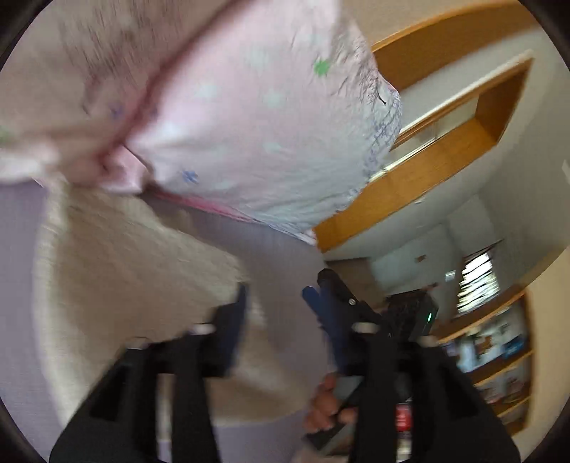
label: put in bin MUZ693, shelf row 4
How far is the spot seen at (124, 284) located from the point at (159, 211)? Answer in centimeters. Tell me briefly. I'd say 9.7 centimetres.
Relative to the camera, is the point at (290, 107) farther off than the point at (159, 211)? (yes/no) no
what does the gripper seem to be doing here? it seems to be handling a piece of cloth on a bed.
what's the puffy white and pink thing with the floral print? a pillow or some bedding
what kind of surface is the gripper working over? a bed with a greyish purple sheet
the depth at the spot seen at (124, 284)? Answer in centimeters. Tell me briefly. Its depth is about 15.4 centimetres.
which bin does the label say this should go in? it should go in bin MUZ693.
